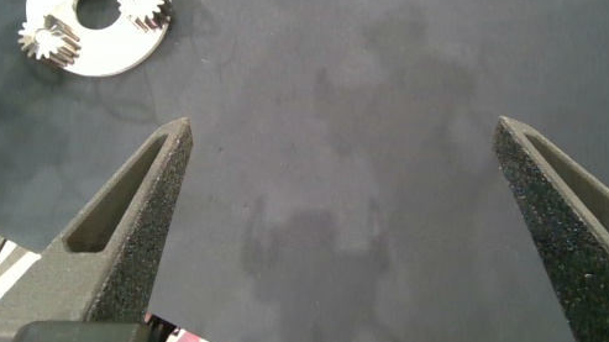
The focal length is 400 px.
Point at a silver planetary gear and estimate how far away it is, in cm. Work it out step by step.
Position in the image: (145, 1)
Edges: (125, 15), (170, 2)
Size in pixels = sqrt((170 - 125)**2 + (15 - 2)**2) = 47 px
Real size ~ 4.5 cm
Distance = focal length * real size / size in pixels = 400 * 4.5 / 47 = 38.3 cm
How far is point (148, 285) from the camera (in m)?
0.10
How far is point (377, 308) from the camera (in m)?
0.36
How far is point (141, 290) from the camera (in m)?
0.09
